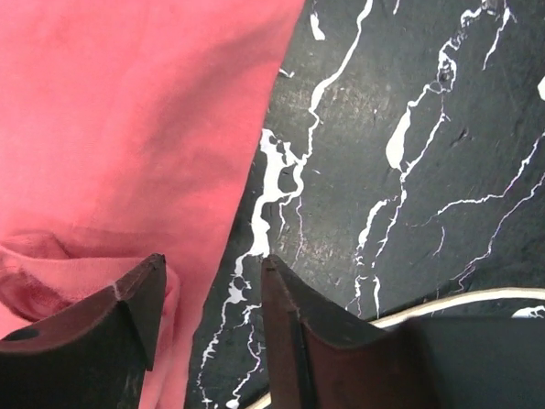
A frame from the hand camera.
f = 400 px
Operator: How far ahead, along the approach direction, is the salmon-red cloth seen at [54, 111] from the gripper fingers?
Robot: Something like 7 centimeters.
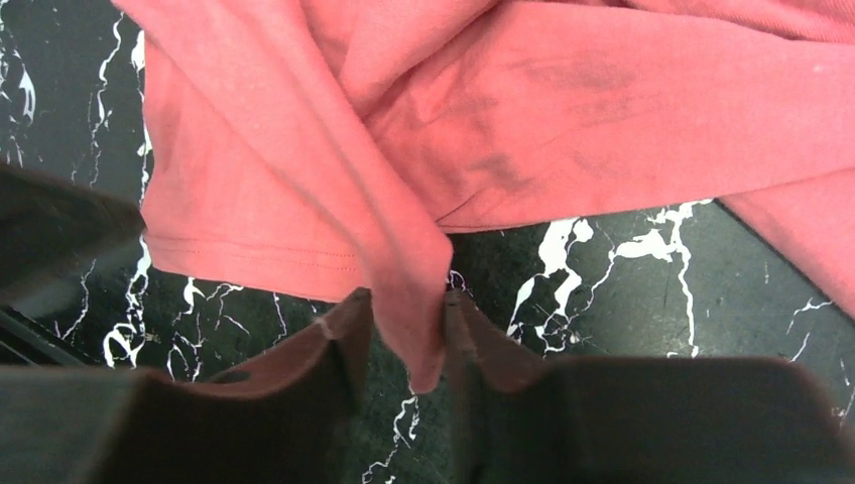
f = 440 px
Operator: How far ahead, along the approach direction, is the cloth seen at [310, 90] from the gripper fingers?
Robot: Something like 6 centimeters.
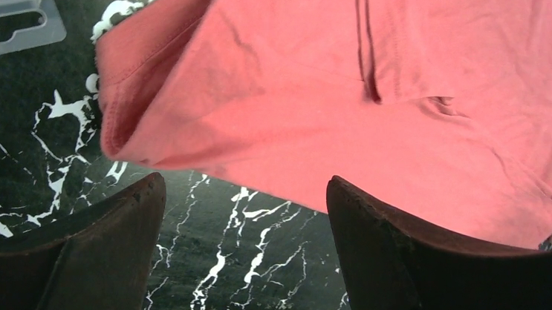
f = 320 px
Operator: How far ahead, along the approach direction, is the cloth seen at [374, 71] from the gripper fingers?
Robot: Something like 10 centimeters.
